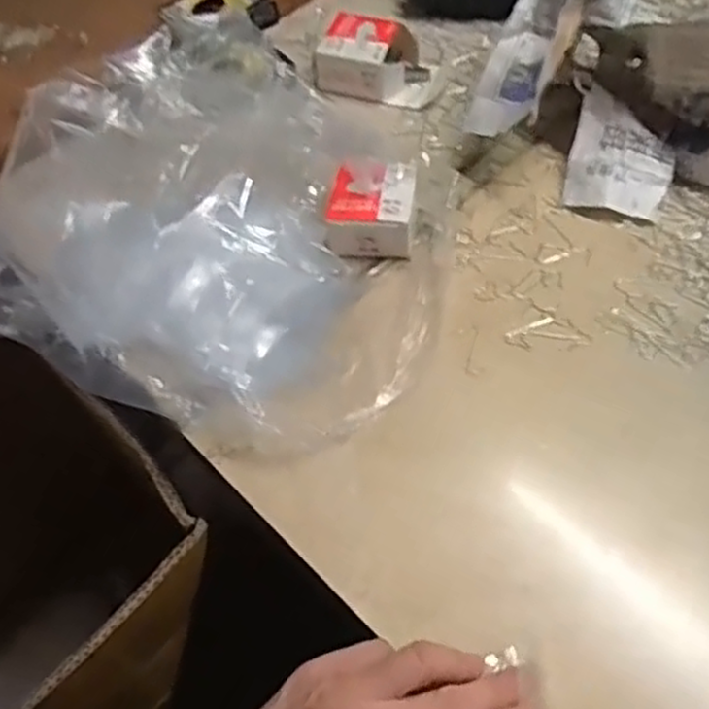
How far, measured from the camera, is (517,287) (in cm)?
47.7

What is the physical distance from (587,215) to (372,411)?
0.20 m

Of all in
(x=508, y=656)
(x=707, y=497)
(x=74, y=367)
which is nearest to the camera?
(x=508, y=656)

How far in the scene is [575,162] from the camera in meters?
0.52

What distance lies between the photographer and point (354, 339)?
45.7cm

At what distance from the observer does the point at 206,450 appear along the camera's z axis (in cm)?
42.5

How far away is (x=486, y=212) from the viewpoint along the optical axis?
1.698ft

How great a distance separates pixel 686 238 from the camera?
1.596 feet

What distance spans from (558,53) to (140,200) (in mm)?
262

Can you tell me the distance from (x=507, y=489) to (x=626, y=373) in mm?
104

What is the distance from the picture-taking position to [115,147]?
522mm

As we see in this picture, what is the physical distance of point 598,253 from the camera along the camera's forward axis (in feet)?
1.60

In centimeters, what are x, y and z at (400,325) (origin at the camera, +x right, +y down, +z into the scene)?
(2.8, -1.6, 46.1)

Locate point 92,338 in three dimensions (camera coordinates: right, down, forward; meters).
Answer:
(-0.149, -0.007, 0.450)

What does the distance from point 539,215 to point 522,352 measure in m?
0.11

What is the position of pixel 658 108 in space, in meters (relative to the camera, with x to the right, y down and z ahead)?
(0.201, -0.160, 0.520)

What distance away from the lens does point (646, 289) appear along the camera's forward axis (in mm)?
467

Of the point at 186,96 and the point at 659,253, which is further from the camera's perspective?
the point at 186,96

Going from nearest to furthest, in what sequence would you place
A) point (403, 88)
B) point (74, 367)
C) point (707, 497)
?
point (707, 497), point (74, 367), point (403, 88)

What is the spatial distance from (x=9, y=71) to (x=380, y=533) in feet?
1.52

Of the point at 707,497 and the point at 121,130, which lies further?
the point at 121,130

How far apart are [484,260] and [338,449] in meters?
0.16

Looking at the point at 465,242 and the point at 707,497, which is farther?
the point at 465,242
